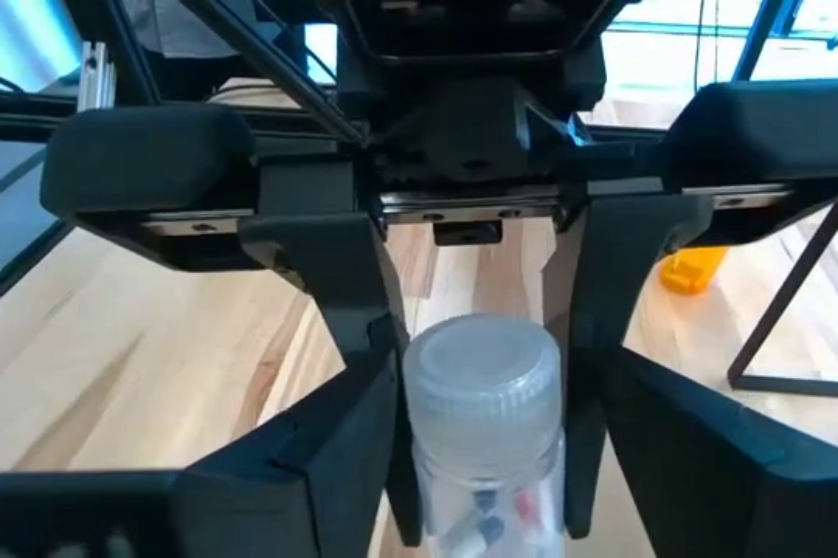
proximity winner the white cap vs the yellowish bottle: white cap
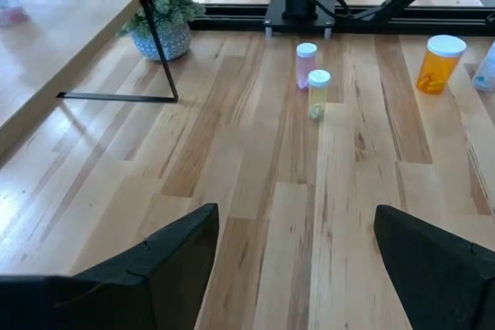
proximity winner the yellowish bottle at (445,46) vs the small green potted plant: yellowish bottle
